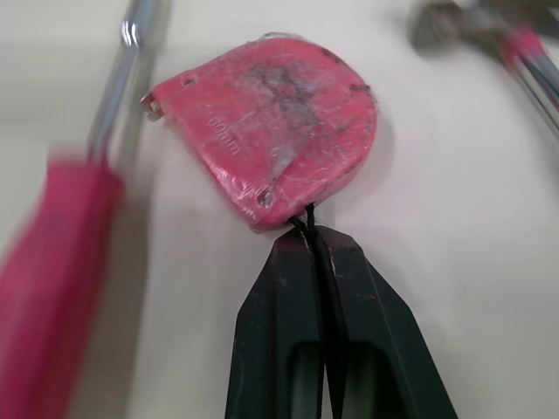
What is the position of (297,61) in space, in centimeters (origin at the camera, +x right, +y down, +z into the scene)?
(0.5, -4.8, 11.1)

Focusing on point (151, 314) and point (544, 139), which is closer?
point (151, 314)

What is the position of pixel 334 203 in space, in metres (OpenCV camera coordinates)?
(0.016, -0.002, 0.105)

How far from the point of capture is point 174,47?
0.127 m

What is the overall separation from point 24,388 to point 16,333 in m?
0.012

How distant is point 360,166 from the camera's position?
103 millimetres

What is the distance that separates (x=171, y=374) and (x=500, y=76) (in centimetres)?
15.3

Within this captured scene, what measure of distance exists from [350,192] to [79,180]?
0.255ft

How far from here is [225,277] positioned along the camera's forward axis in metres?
0.095

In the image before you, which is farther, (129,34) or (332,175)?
(129,34)

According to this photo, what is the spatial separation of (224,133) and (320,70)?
39 millimetres

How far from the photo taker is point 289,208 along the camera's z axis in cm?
9.0

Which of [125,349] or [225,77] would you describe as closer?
[125,349]

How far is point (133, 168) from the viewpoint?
10.6cm

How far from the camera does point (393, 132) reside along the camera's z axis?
0.386ft

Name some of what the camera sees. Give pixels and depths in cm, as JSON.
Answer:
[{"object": "pink tape measure", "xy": [272, 140], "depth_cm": 9.7}]

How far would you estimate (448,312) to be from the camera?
3.73 inches

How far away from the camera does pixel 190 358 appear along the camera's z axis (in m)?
0.086
